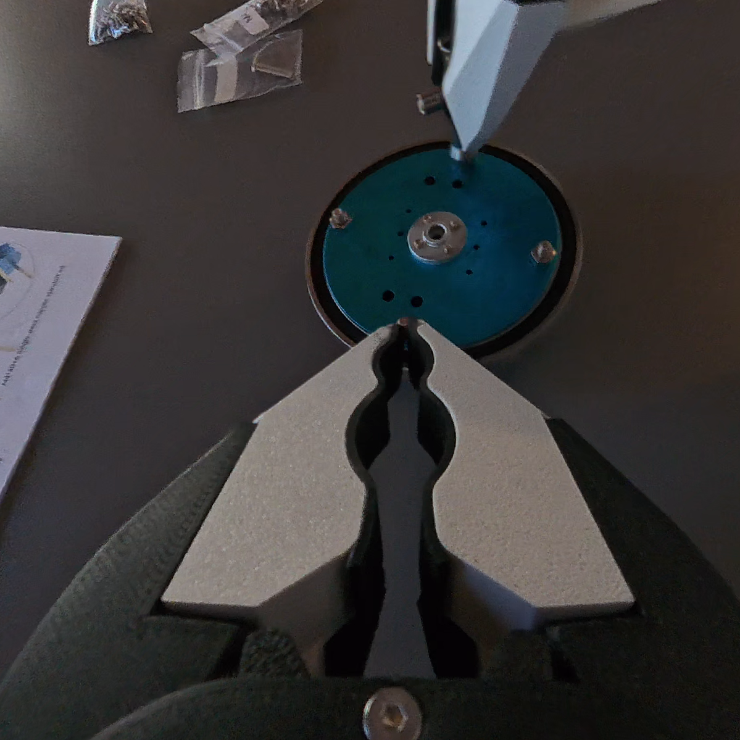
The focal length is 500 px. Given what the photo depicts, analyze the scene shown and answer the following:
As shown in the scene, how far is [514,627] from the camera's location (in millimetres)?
63

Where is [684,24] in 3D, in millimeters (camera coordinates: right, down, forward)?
(142, -155, 214)

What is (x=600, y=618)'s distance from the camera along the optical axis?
6.1 centimetres

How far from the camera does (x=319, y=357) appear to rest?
191 mm

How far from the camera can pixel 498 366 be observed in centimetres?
17.4

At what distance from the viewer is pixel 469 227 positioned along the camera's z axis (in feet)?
0.552

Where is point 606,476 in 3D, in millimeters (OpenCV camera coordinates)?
(40, 18, 80)

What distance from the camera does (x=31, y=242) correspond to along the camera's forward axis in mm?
248

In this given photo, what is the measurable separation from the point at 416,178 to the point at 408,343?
0.082 metres

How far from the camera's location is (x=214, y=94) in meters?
0.259

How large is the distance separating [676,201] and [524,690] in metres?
0.194

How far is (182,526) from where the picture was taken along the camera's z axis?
3.06 inches

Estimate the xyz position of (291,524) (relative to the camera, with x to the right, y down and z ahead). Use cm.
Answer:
(-1.1, 2.4, 7.7)

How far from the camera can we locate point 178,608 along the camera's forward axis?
0.067 meters
